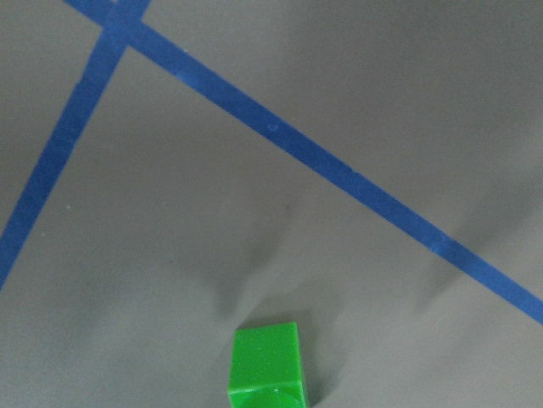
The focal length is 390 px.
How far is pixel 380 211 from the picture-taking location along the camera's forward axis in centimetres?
17.4

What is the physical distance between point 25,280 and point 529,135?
0.761ft

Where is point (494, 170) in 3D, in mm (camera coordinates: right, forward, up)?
(94, 167, 14)

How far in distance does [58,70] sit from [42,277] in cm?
9.5

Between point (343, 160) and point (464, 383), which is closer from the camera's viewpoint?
point (343, 160)

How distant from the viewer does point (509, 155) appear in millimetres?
165

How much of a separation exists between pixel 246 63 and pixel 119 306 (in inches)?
5.04

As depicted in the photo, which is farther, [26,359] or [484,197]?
[26,359]

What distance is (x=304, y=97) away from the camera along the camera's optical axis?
154 mm

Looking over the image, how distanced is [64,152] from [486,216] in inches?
7.21

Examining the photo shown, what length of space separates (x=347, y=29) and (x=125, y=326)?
0.551ft

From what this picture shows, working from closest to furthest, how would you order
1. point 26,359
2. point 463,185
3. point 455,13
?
point 455,13
point 463,185
point 26,359

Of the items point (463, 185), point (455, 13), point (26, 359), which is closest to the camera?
point (455, 13)

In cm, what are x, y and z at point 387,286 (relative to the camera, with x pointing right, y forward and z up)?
(5.5, 18.9, -4.0)

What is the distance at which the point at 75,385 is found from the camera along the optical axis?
0.208m

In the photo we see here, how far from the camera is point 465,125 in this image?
6.27 inches

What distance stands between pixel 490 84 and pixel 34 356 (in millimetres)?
247

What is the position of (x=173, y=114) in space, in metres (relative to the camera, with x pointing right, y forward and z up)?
(-0.039, 0.156, 0.035)

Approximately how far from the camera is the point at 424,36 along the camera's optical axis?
146 mm

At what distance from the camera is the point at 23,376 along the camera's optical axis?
0.672 ft

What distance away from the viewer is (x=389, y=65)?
0.150 meters

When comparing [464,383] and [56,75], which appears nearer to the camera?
[56,75]

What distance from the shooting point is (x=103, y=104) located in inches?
6.05
